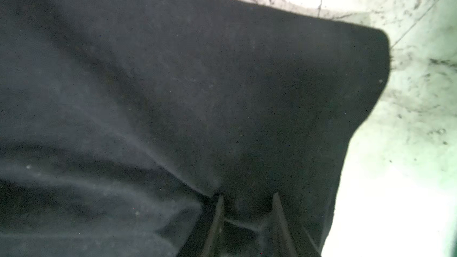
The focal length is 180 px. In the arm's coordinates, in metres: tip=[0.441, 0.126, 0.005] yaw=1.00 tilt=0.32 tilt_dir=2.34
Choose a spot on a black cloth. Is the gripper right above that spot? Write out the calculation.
Black cloth: pixel (172, 95)
Where the gripper would land: (250, 207)
Error right in the picture ≈ -0.037 m
Error up in the picture ≈ 0.055 m
Picture right, in the arm's axes = (cos(yaw), sin(yaw)) = (cos(1.00), sin(1.00)) = (0.540, 0.841)
Picture up, in the arm's axes = (-sin(yaw), cos(yaw)) = (-0.841, 0.540)
Move = error right * picture right + error up * picture up = -0.037 * (0.540, 0.841) + 0.055 * (-0.841, 0.540) = (-0.066, -0.001) m
Target = tip + move = (0.441, 0.126) + (-0.066, -0.001) = (0.375, 0.125) m
Length of the move = sqrt((-0.066)^2 + (-0.001)^2) = 0.066 m
Lined up (within 0.02 m)? 0.066 >= 0.02, so no
